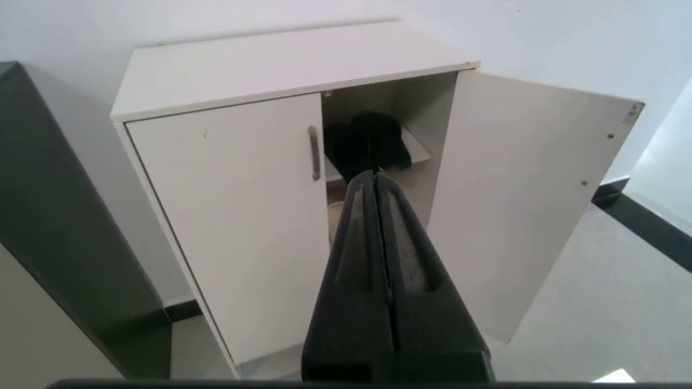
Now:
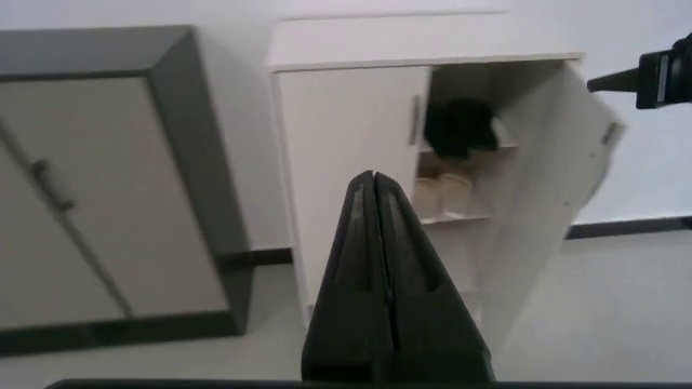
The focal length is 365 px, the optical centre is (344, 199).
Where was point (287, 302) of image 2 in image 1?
[213, 358]
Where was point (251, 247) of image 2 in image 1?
[163, 304]
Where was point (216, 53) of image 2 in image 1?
[60, 92]
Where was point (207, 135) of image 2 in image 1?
[64, 197]
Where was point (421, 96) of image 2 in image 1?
[317, 126]
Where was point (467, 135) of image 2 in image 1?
[378, 155]
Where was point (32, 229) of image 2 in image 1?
out of view
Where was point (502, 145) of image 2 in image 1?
[415, 160]
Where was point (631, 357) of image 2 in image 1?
[564, 337]
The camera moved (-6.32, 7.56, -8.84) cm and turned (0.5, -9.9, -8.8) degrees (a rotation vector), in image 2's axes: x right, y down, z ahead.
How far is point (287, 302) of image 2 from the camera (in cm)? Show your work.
In image 1: (213, 358)
Lens distortion: small
Without the rotation = (213, 358) rotated by (-0.5, 9.9, 8.8) degrees = (259, 338)
Shift in y = 338 - 302 = 36 px
Pixels from centre = 338 - 199 = 139 px
Depth = (focal length × move down - pixels from centre × move ahead) / shift = (365 × 7.56 - 139 × (-8.84)) / 36 = (2759.4 - (-1228.76)) / 36 = 3988.16 / 36 = 110.8 cm
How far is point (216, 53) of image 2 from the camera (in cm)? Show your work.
In image 1: (60, 92)
Lens distortion: small
Without the rotation = (60, 92) rotated by (-0.5, 9.9, 8.8) degrees = (167, 73)
Shift in x = 167 - 216 = -49 px
Pixels from centre = 167 - 344 = -177 px
Depth = (focal length × move right - pixels from centre × move ahead) / shift = (365 × (-6.32) - (-177) × (-8.84)) / (-49) = (-2306.8 - 1564.68) / (-49) = -3871.48 / (-49) = 79.0 cm
